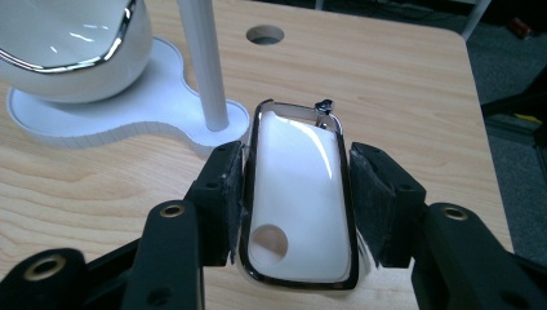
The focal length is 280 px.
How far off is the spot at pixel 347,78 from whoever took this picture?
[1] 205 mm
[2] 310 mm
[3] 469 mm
2
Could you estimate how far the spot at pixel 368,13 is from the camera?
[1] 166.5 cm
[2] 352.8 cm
1
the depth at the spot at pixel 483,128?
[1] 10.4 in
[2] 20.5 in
1
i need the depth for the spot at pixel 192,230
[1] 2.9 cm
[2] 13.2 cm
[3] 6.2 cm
3
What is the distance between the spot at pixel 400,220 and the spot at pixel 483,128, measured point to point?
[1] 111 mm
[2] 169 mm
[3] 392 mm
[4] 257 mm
4
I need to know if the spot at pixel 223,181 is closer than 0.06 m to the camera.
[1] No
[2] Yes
1
